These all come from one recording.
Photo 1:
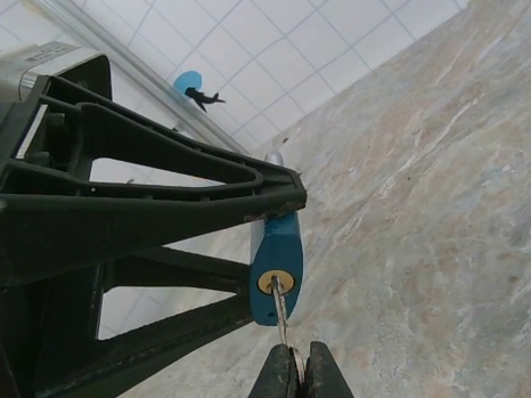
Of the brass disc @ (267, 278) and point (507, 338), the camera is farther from point (507, 338).
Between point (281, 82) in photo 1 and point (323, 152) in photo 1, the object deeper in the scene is point (281, 82) in photo 1.
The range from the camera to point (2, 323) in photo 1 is 100 mm.
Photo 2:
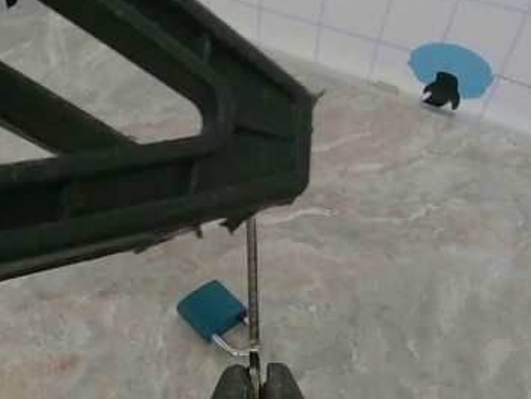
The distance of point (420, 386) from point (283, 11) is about 461 mm.
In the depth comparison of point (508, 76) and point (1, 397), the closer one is point (1, 397).
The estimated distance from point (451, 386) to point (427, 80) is 369 mm.
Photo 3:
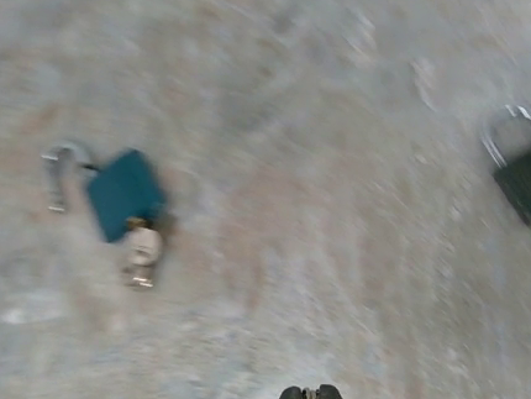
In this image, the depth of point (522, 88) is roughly 208 mm.
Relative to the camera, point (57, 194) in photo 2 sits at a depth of 59 mm.
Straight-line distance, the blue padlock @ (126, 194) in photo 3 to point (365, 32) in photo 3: 142 mm.
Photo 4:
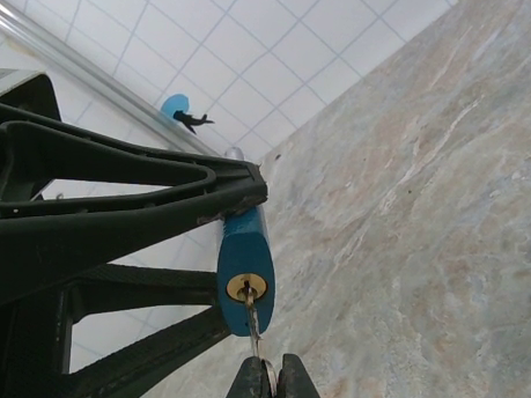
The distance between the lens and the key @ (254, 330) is 116 mm.
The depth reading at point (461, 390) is 221 mm.
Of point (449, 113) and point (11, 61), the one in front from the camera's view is point (449, 113).
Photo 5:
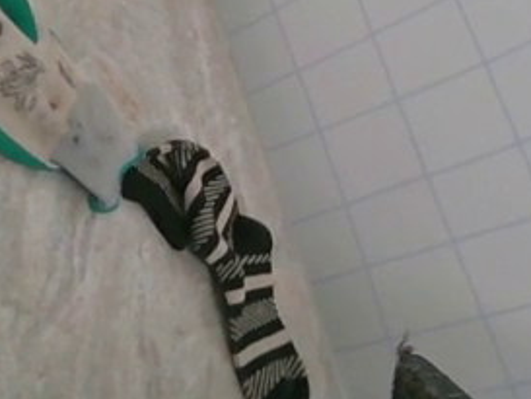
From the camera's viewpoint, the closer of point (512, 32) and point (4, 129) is point (4, 129).
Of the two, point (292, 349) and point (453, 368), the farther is point (453, 368).
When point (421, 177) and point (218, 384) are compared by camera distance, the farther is point (421, 177).
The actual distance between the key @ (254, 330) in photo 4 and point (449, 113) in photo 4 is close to 324 mm.
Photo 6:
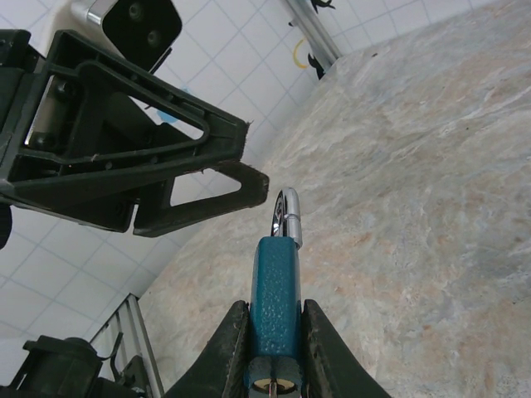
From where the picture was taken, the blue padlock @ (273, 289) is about 85 mm away.
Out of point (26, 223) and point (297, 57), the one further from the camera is point (297, 57).
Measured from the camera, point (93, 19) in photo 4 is 720 mm away.
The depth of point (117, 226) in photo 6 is 167 mm.
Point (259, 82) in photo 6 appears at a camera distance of 757 mm.
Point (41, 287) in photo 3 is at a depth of 267 mm.
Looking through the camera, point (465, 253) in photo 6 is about 258 mm away.
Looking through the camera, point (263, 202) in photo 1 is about 121 mm away.
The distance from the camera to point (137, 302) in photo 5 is 519 mm.
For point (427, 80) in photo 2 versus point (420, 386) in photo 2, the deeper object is point (427, 80) in photo 2.
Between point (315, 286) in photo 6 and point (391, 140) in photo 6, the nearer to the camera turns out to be point (315, 286) in photo 6.
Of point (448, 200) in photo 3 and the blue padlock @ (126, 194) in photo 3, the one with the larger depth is the blue padlock @ (126, 194) in photo 3.
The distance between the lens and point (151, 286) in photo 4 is 145 mm.
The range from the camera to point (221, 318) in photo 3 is 227 mm.
